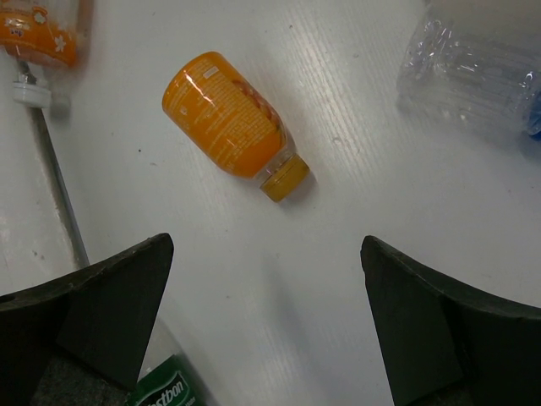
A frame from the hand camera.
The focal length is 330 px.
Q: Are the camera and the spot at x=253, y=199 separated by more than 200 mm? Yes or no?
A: Yes.
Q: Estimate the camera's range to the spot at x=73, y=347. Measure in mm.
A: Approximately 81 mm.
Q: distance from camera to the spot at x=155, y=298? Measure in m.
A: Approximately 0.132 m.
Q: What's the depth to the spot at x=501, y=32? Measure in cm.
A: Approximately 24.2 cm.
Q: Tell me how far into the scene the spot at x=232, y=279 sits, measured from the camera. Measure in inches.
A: Approximately 11.7 in.
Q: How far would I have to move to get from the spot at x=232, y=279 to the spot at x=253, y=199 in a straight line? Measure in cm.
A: Approximately 7.5 cm.
